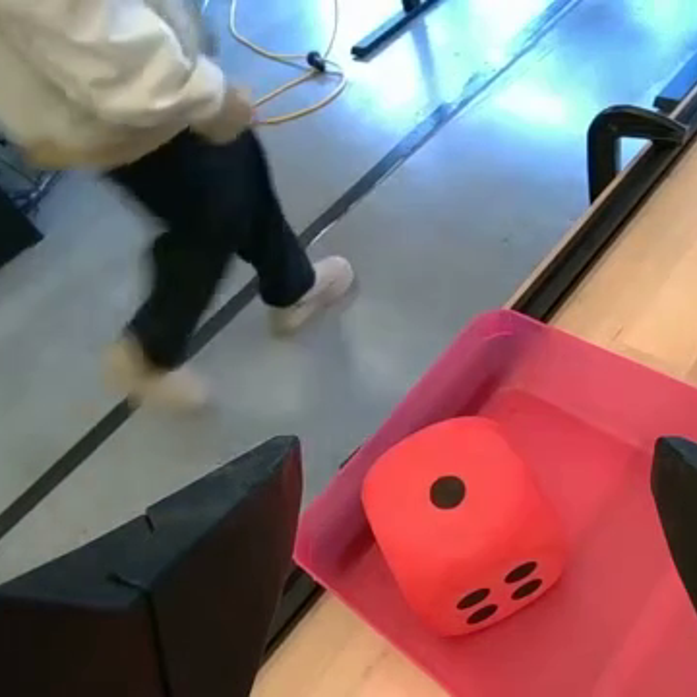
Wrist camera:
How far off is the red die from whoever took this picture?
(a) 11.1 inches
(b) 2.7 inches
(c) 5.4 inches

(a) 11.1 inches

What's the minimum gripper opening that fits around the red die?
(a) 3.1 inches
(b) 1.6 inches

(a) 3.1 inches

